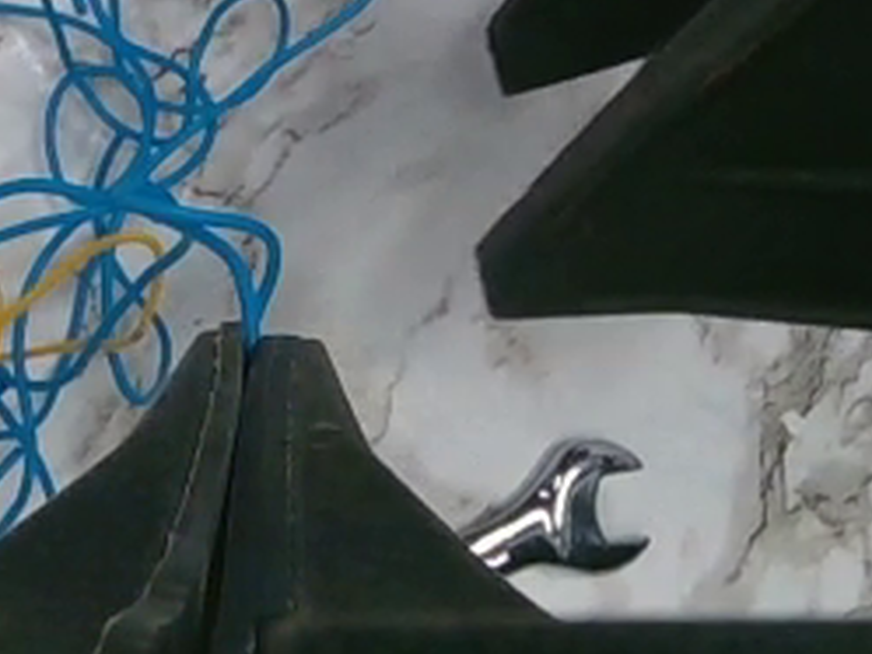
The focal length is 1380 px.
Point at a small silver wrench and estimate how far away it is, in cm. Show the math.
Position in the image: (548, 519)
Opposite edges: (553, 449), (553, 564)
Apparent size = 564 - 449 = 115 px
Real size: about 2.5 cm
Distance = focal length * real size / apparent size = 1380 * 2.5 / 115 = 30.0 cm
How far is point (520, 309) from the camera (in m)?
0.213
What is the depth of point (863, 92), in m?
0.180
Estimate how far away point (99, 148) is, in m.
0.273
